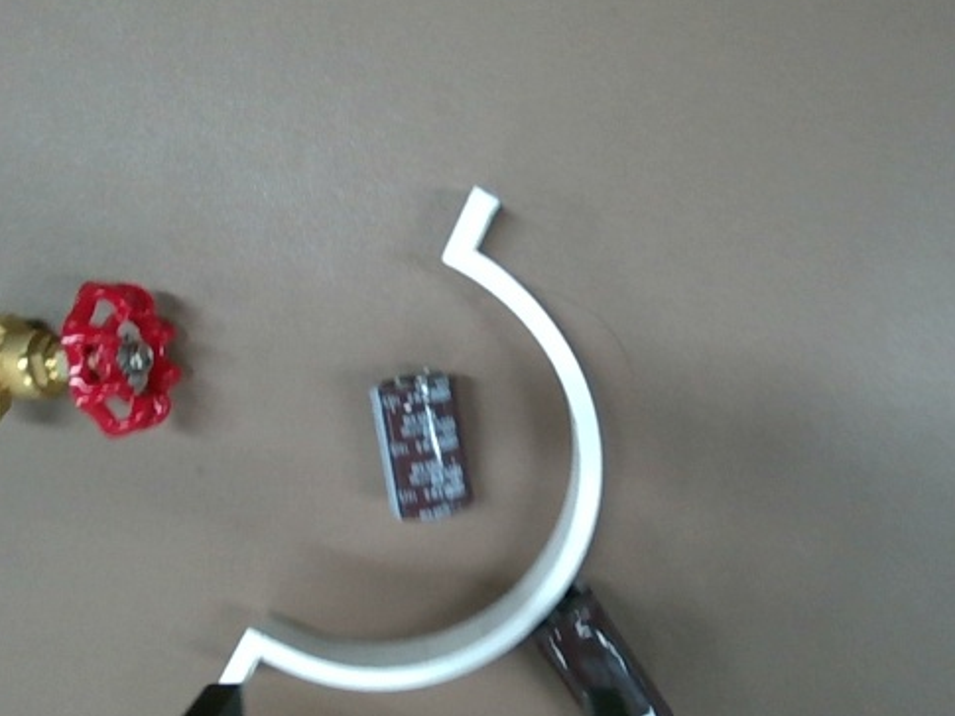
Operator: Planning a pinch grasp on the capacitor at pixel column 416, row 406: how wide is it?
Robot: 27 millimeters
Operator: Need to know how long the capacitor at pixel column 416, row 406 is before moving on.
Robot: 50 millimeters
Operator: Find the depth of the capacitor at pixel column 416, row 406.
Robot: 259 millimeters
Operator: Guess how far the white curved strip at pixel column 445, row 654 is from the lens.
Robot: 275 millimeters
